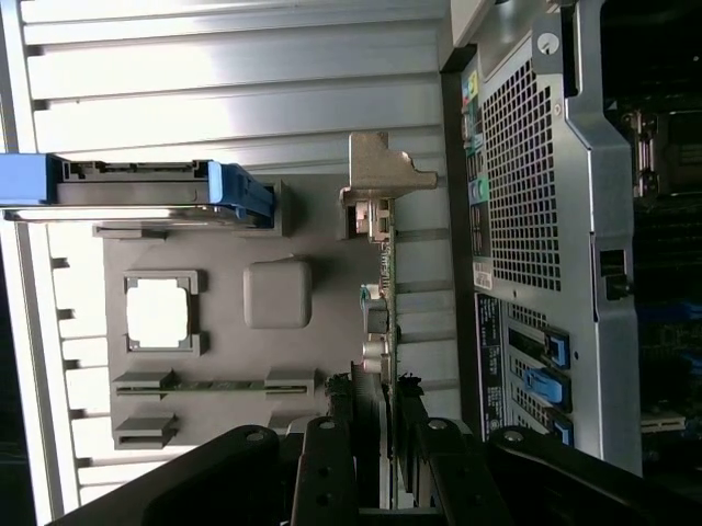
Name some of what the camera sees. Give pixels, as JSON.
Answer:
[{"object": "card", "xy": [378, 287]}]

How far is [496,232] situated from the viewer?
0.885 ft

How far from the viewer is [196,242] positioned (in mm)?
325

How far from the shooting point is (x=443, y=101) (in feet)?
1.017

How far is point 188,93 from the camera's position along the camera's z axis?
0.325 meters

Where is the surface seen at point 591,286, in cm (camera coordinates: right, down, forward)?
(9.5, 0.7, 16.9)

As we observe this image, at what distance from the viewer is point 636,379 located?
16.9 cm

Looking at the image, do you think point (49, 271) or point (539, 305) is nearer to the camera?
point (539, 305)

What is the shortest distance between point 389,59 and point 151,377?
0.294 meters

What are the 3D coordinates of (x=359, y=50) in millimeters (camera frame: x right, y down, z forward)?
(7, -164, 323)

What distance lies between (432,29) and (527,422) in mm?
292

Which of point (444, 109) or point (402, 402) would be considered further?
point (444, 109)

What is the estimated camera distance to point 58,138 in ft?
1.071

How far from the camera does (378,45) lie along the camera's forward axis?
322mm

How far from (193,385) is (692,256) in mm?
381

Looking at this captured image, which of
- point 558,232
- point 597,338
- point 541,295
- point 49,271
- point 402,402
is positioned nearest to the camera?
point 402,402

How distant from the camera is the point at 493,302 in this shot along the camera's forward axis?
0.320 meters

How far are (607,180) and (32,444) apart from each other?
0.427 metres
